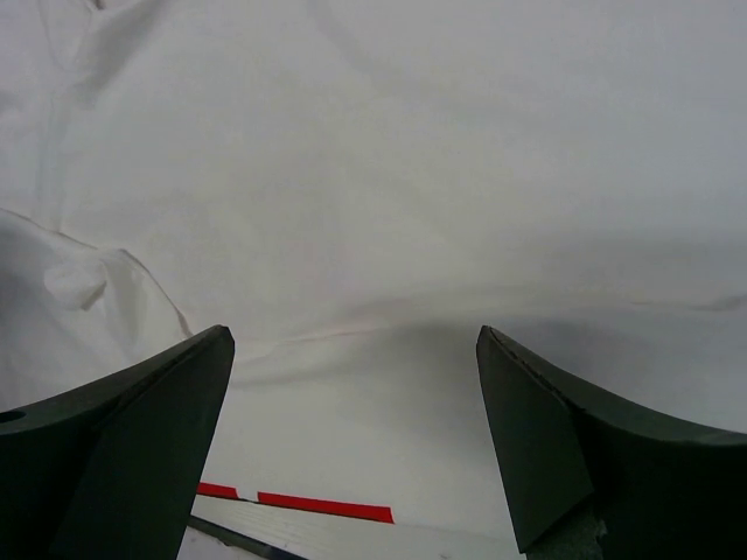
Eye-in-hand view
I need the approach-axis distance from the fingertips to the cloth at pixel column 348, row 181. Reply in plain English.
Along the gripper's pointing direction, the cloth at pixel column 348, row 181 lies ahead of the fingertips by 11.9 cm.
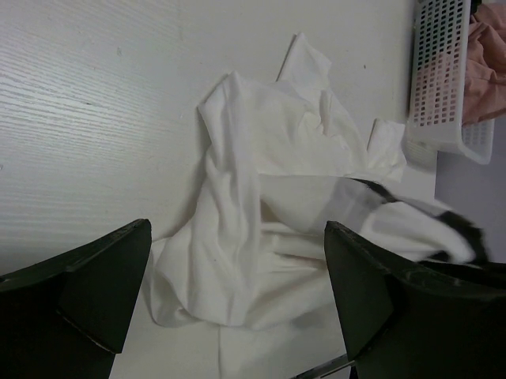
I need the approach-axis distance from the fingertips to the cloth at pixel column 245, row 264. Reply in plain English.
Along the gripper's pointing direction, the cloth at pixel column 245, row 264 lies ahead of the fingertips by 5.0 cm.
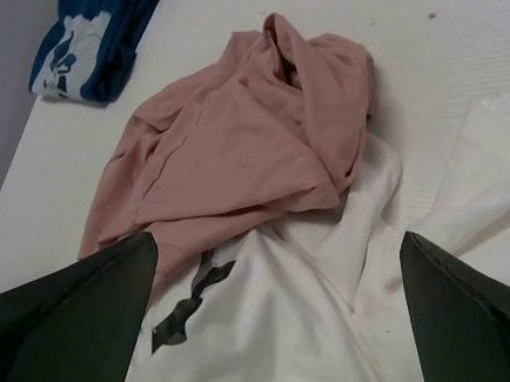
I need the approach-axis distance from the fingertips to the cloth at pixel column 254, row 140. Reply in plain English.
Along the gripper's pointing direction, the cloth at pixel column 254, row 140 lies ahead of the fingertips by 16.9 cm.
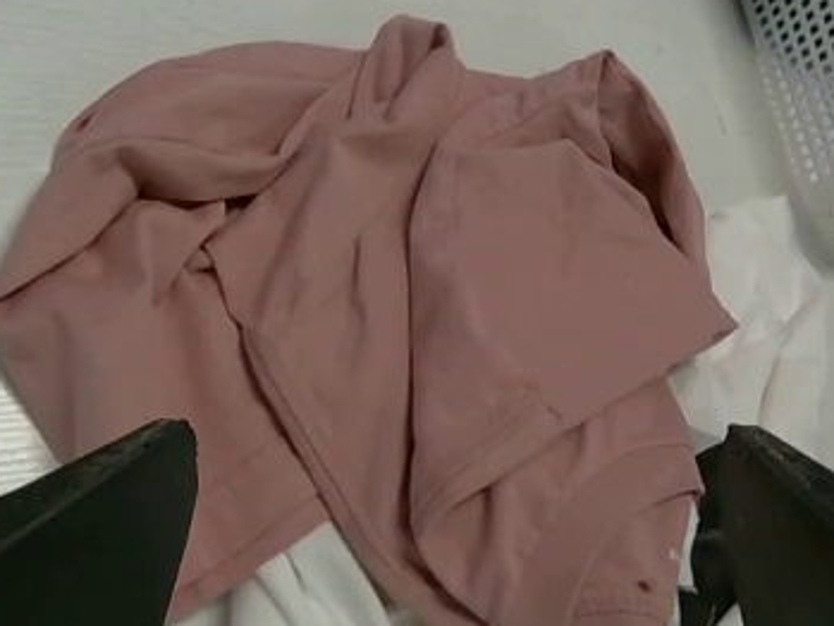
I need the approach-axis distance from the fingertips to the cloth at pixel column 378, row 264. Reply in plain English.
Along the gripper's pointing direction, the cloth at pixel column 378, row 264 lies ahead of the fingertips by 19.2 cm.
